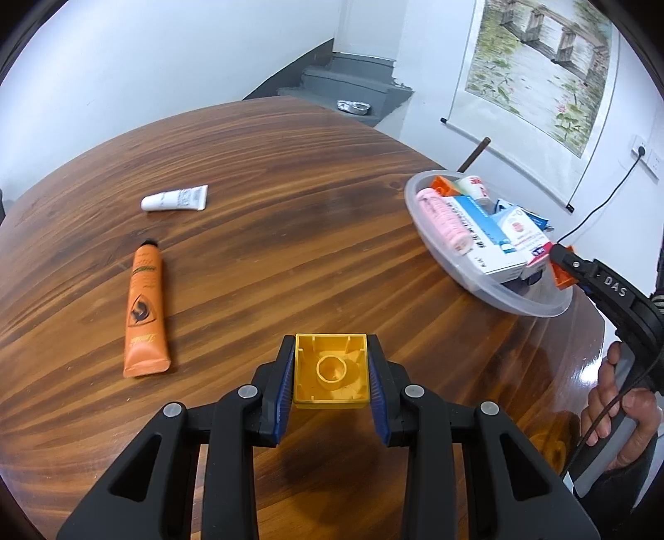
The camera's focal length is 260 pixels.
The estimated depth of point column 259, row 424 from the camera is 6.8 centimeters.
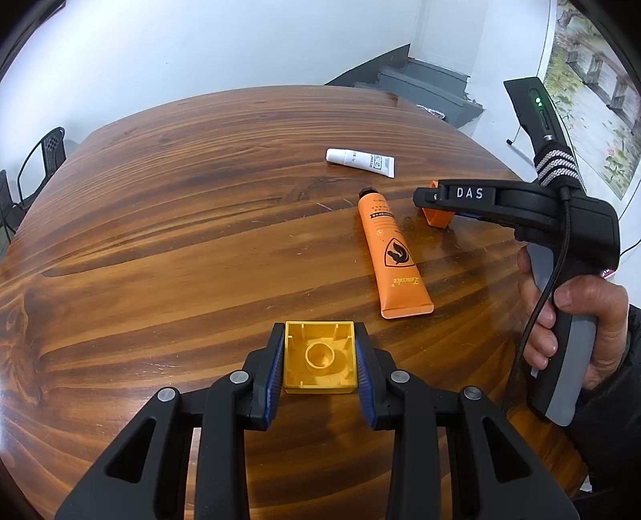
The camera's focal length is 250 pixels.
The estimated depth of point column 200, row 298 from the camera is 14.5 centimeters.
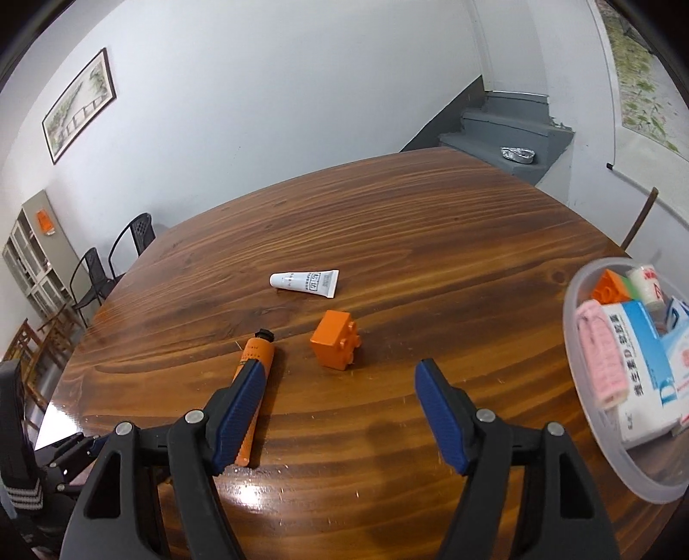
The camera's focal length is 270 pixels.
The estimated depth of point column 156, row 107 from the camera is 121.2 centimeters.
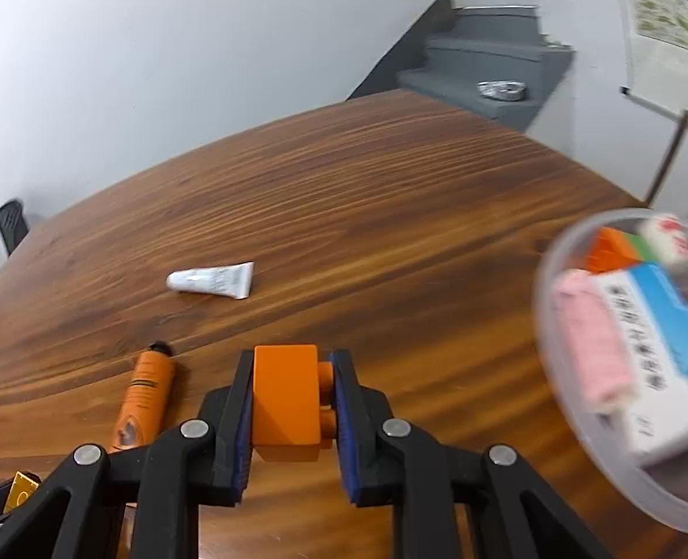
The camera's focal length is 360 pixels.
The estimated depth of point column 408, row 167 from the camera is 38.9 centimeters.
